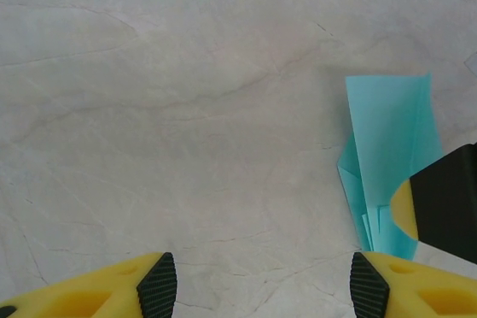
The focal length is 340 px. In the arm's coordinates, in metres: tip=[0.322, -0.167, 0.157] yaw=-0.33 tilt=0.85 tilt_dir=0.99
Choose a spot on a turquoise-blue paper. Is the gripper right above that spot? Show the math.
Turquoise-blue paper: pixel (394, 142)
Spot straight below the gripper: (202, 270)
Error right in the image: about 0.140 m
Error up in the image: about 0.092 m
Image right, in the arm's axes = (cos(yaw), sin(yaw)) = (cos(-0.33), sin(-0.33)) = (0.946, -0.324)
Image up, in the arm's axes = (-sin(yaw), cos(yaw)) = (0.324, 0.946)
Move = error right * image right + error up * image up = 0.140 * (0.946, -0.324) + 0.092 * (0.324, 0.946) = (0.162, 0.042) m
Target = tip + move = (0.322, -0.167) + (0.162, 0.042) = (0.484, -0.125) m
Distance to move = sqrt(0.162^2 + 0.042^2) = 0.167 m
Lined up (within 0.02 m)? 0.167 >= 0.02, so no
